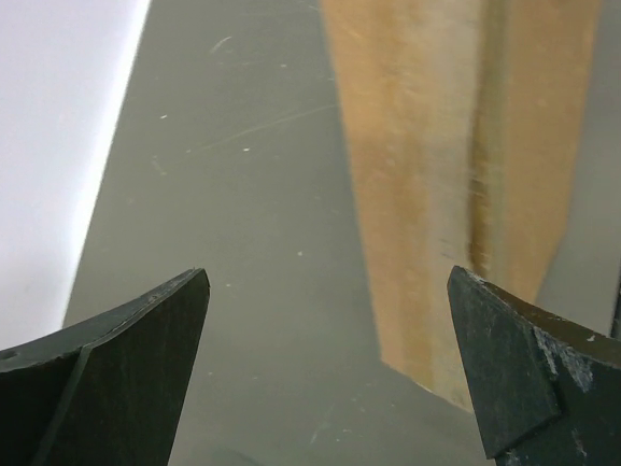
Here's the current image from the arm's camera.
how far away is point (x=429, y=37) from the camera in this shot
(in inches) 5.3 in.
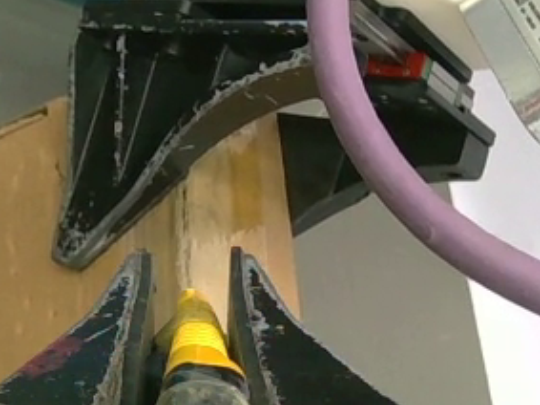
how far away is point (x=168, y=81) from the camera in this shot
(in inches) 8.9 in.
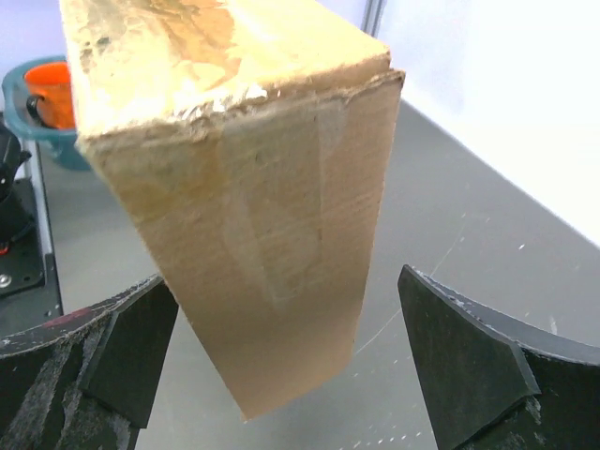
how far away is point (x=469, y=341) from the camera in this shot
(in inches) 3.7 in.
